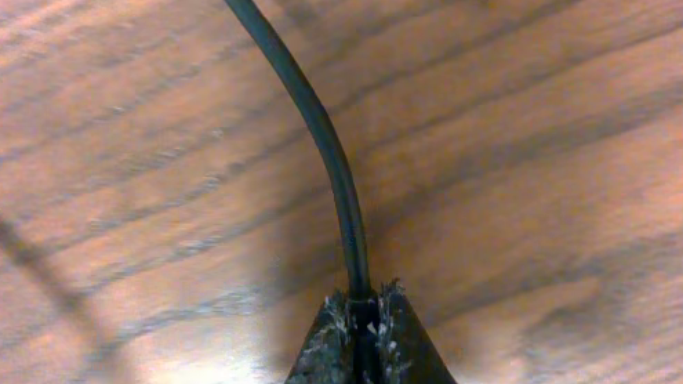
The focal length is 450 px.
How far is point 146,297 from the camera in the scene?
104mm

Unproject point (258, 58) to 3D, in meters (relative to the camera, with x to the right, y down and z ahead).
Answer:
(-0.018, -0.030, 0.099)

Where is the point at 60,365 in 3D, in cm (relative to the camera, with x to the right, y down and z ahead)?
(-6.5, 4.0, 10.6)

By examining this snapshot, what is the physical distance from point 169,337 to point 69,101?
0.059 m

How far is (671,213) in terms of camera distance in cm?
9.3

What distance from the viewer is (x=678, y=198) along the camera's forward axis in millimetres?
93

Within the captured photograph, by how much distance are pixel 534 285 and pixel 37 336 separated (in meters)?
0.114

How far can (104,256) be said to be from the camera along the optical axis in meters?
0.104

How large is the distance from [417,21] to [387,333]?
0.212 ft

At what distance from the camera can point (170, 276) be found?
103 mm

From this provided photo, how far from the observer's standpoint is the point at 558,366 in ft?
0.317

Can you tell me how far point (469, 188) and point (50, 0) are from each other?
105mm

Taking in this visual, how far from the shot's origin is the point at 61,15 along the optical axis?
4.02 inches

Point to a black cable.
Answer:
(308, 104)

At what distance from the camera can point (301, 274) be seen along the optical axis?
10.1 centimetres
